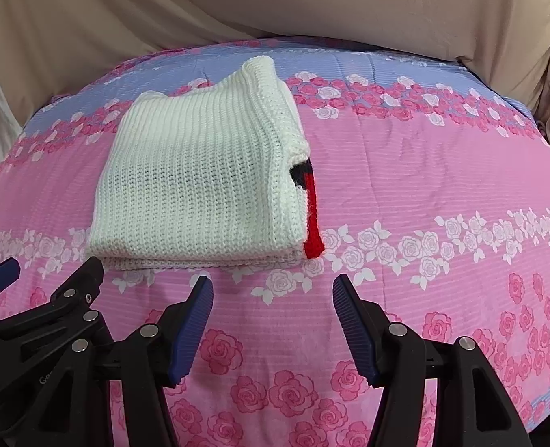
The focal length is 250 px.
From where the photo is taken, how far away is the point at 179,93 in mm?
372

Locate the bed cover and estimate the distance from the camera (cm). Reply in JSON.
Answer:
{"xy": [434, 190], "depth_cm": 25.3}

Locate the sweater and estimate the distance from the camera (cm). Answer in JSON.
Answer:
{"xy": [199, 190], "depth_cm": 19.8}

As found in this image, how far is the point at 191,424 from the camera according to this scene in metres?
0.151

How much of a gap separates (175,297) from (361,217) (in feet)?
0.636

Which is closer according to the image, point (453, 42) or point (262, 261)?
point (262, 261)

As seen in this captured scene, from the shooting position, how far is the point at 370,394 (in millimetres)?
160

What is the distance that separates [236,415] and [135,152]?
0.253 metres

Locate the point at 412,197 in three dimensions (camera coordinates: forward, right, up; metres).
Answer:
(0.250, 0.153, 0.028)

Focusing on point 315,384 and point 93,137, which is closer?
point 315,384

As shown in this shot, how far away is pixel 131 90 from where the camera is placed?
40.1cm

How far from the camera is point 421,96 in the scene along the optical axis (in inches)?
13.71

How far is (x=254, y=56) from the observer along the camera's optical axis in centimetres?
42.4

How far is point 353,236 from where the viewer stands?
232 millimetres

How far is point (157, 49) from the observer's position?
511 mm

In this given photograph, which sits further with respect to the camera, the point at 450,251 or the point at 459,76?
the point at 459,76

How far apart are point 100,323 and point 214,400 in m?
0.139

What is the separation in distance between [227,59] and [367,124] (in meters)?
0.313

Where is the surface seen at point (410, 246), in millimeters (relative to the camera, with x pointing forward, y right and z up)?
(221, 133, -23)
